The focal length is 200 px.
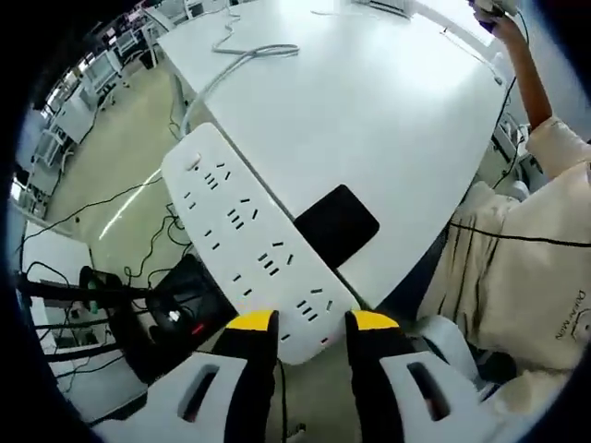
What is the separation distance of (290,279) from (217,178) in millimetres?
100

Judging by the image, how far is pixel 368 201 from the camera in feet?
0.53

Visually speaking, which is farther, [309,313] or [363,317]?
[309,313]

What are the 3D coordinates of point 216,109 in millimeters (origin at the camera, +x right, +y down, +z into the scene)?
(-109, -133, 184)

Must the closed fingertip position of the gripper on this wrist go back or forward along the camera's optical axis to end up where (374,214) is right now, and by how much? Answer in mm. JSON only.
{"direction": "forward", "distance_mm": 35}

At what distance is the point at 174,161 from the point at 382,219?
0.669 feet

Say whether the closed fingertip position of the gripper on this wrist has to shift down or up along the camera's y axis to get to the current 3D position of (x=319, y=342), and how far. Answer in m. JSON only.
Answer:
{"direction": "down", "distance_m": 0.036}

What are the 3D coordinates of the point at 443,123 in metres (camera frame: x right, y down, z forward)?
(0.198, -0.143, 0.205)

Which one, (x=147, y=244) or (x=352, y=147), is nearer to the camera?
(x=352, y=147)

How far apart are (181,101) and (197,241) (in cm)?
96.5

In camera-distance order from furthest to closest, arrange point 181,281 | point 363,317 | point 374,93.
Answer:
1. point 181,281
2. point 374,93
3. point 363,317

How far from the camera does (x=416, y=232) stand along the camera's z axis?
157mm

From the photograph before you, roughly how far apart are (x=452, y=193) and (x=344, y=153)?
131mm

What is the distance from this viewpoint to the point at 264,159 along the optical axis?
167mm

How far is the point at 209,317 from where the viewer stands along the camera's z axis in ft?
2.43

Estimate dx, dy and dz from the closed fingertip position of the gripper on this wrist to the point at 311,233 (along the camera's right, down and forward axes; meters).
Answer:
(0.005, -0.040, 0.026)

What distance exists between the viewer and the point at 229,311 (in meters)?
0.78

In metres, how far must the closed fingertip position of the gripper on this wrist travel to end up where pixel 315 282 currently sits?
0.01

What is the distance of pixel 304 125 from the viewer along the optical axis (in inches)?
7.11

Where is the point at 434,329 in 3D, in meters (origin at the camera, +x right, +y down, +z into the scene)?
(0.211, 0.182, 0.235)

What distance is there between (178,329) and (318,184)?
1.01m

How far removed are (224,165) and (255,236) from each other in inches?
2.67

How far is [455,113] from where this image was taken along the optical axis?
219 millimetres

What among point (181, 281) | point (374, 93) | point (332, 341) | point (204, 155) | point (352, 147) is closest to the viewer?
point (332, 341)

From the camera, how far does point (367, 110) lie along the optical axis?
0.19 meters

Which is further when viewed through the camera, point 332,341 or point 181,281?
point 181,281

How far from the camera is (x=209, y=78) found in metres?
0.20
